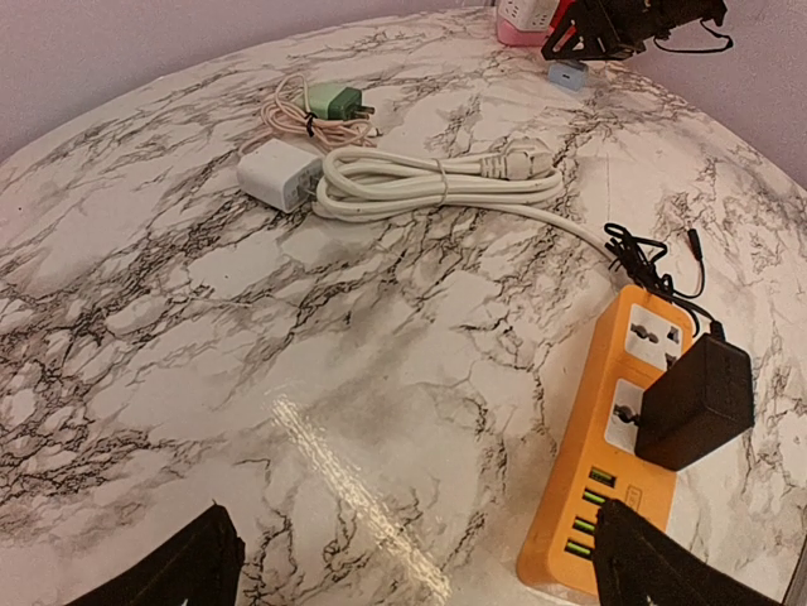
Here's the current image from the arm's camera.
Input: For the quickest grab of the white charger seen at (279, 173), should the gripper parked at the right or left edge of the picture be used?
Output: left
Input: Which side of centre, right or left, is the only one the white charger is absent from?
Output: right
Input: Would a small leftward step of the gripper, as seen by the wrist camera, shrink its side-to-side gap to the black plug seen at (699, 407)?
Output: no
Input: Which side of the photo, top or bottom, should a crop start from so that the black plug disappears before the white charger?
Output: bottom
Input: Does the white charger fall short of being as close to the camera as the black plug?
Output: yes
